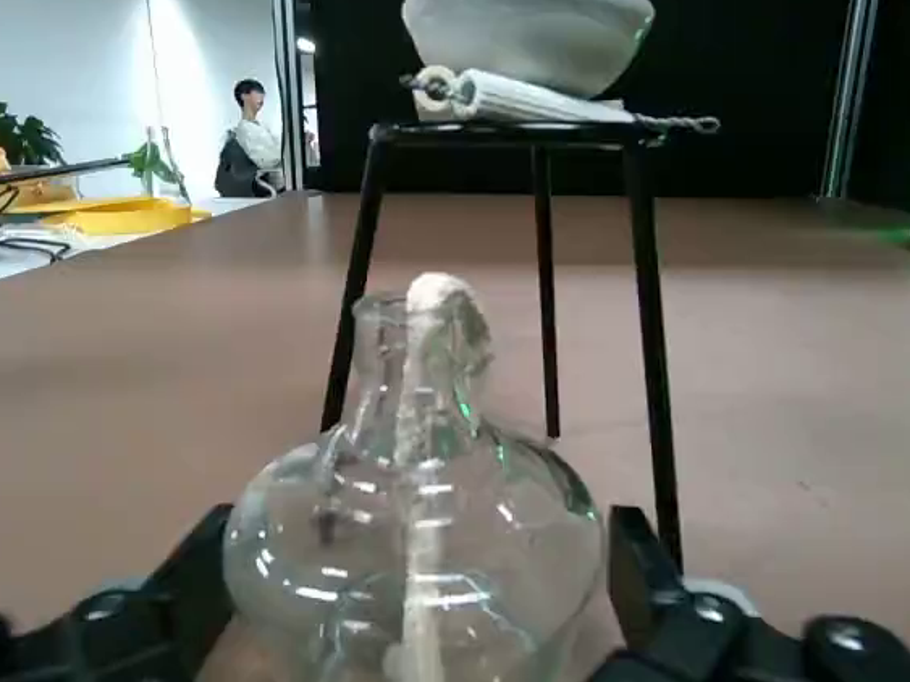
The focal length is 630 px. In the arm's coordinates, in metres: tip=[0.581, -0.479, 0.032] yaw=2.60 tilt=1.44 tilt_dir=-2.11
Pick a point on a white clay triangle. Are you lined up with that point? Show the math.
White clay triangle: pixel (513, 97)
Where the gripper would land, going straight down: (437, 625)
Gap right in the image ≈ 0.020 m
Gap up in the image ≈ 0.011 m
Image right, in the arm's axes = (cos(yaw), sin(yaw)) = (cos(2.60), sin(2.60)) = (-0.857, 0.516)
Image up, in the arm's axes = (-sin(yaw), cos(yaw)) = (-0.516, -0.857)
Move = gap right · image right + gap up · image up = 0.020 · (-0.857, 0.516) + 0.011 · (-0.516, -0.857) = (-0.023, 0.001) m
Goal = tip + move = (0.581, -0.479) + (-0.023, 0.001) = (0.558, -0.478) m
Distance to move = √((-0.023)² + 0.001²) = 0.023 m
Lined up (within 0.02 m)? 0.023 ≥ 0.02, so no
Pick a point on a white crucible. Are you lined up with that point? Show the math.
White crucible: pixel (527, 26)
Where the gripper would land, going straight down: (437, 625)
Gap right in the image ≈ 0.024 m
Gap up in the image ≈ 0.016 m
Image right, in the arm's axes = (cos(yaw), sin(yaw)) = (cos(2.60), sin(2.60)) = (-0.857, 0.516)
Image up, in the arm's axes = (-sin(yaw), cos(yaw)) = (-0.516, -0.857)
Move = gap right · image right + gap up · image up = 0.024 · (-0.857, 0.516) + 0.016 · (-0.516, -0.857) = (-0.029, -0.001) m
Goal = tip + move = (0.581, -0.479) + (-0.029, -0.001) = (0.552, -0.480) m
Distance to move = √((-0.029)² + (-0.001)²) = 0.029 m
Lined up (within 0.02 m)? 0.029 ≥ 0.02, so no
